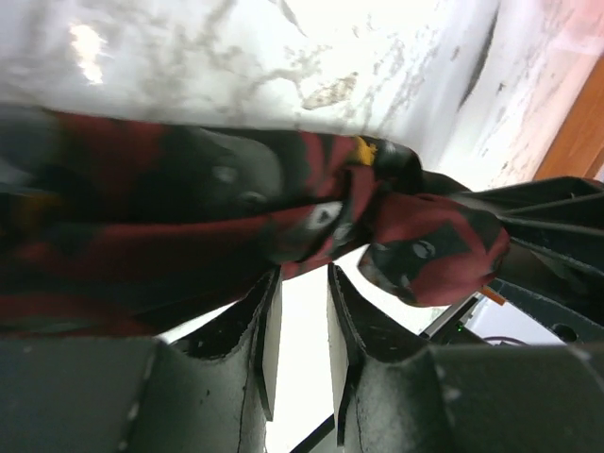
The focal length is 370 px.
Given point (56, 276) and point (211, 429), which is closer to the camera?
point (211, 429)

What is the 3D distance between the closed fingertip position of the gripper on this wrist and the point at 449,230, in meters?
0.062

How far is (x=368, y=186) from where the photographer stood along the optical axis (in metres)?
0.149

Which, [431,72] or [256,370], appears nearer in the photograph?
[256,370]

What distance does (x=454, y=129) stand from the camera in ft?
0.724

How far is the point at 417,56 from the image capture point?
15.5 centimetres

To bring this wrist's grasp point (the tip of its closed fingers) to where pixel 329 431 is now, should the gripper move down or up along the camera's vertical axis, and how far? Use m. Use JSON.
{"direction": "down", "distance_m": 0.190}

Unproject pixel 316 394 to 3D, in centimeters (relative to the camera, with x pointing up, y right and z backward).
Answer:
(-12.9, 0.7, -28.5)

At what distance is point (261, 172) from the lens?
0.109 m

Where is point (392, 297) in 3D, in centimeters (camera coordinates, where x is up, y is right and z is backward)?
(-5.7, 6.9, -30.1)

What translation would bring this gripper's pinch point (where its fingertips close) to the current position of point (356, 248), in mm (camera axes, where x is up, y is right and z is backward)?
(9, 24, -24)

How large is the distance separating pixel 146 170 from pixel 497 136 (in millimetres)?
281

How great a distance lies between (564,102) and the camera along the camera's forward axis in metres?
0.398

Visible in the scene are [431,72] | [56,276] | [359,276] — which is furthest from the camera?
[359,276]

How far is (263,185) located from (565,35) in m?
0.307

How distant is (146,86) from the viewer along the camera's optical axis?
83 mm

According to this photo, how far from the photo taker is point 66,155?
7.2 cm

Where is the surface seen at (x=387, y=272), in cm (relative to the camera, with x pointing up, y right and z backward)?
(-2.0, 3.6, -16.9)

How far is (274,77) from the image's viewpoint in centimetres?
10.7

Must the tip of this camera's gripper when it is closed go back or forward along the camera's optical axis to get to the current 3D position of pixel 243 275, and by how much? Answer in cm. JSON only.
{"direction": "back", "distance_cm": 2.7}

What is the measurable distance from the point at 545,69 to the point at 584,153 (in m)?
0.216

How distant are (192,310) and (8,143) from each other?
0.223 ft

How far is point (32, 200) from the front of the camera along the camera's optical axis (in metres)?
0.072

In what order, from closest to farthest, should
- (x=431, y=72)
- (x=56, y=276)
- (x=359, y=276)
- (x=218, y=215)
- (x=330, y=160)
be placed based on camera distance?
(x=56, y=276)
(x=218, y=215)
(x=330, y=160)
(x=431, y=72)
(x=359, y=276)

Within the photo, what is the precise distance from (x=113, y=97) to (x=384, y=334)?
7.8cm

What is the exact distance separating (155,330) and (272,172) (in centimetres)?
5.8

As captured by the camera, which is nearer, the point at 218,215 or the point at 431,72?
the point at 218,215
